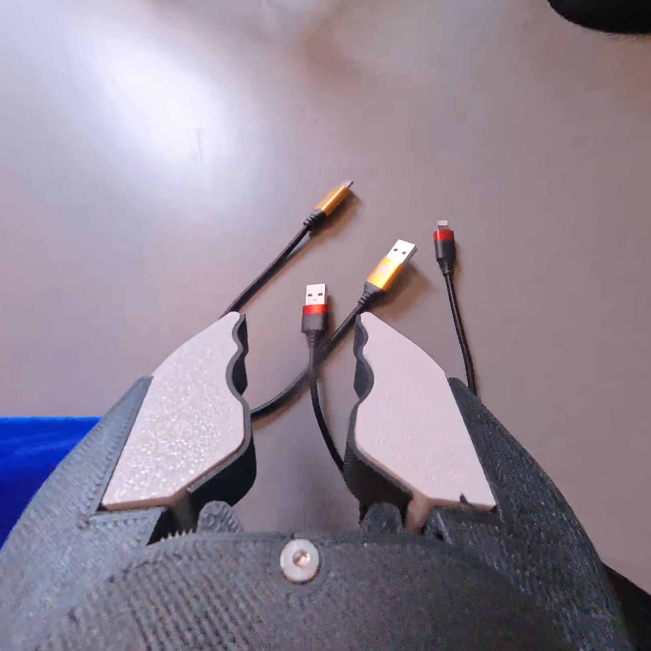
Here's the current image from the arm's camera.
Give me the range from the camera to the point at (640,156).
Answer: 207 mm
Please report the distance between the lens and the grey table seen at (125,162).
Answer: 214 mm
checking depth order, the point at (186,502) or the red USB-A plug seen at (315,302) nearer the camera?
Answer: The point at (186,502)
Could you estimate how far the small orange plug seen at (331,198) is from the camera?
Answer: 194 mm
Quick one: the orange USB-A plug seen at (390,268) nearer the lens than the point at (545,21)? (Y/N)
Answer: Y
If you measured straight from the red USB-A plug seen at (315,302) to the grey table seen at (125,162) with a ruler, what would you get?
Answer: 165 mm
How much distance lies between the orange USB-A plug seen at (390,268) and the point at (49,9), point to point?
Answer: 343 mm
